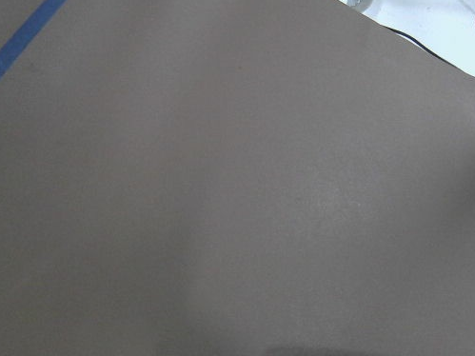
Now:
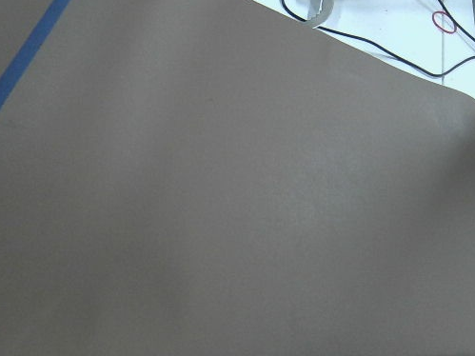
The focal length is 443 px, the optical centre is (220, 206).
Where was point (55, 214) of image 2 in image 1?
[67, 165]
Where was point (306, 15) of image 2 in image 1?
[346, 2]
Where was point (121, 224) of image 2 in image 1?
[134, 183]
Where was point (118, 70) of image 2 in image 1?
[147, 27]
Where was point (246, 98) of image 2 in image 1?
[277, 71]
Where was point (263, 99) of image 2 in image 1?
[295, 74]
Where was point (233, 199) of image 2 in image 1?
[254, 172]
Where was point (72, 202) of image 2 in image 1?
[86, 154]
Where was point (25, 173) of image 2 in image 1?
[40, 119]
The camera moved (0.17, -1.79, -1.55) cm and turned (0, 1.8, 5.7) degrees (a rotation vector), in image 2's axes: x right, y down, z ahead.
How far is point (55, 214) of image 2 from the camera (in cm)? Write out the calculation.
In image 1: (67, 165)
Lens distortion: small
With the camera's turn undone = (67, 165) rotated by (0, -1.8, -5.7) degrees = (48, 181)
Disparity in y = 181 - 214 = -33 px
Pixels from centre = 181 - 206 = -25 px
Depth = (focal length × move down - pixels from centre × move ahead) / disparity = (443 × (-1.79) - (-25) × (-1.55)) / (-33) = (-792.97 - 38.75) / (-33) = -831.72 / (-33) = 25.2 cm
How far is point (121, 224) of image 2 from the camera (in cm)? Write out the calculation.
In image 1: (134, 183)
Lens distortion: small
With the camera's turn undone = (134, 183) rotated by (0, -1.8, -5.7) degrees = (118, 192)
Disparity in y = 192 - 224 = -32 px
Pixels from centre = 192 - 206 = -14 px
Depth = (focal length × move down - pixels from centre × move ahead) / disparity = (443 × (-1.79) - (-14) × (-1.55)) / (-32) = (-792.97 - 21.7) / (-32) = -814.67 / (-32) = 25.5 cm
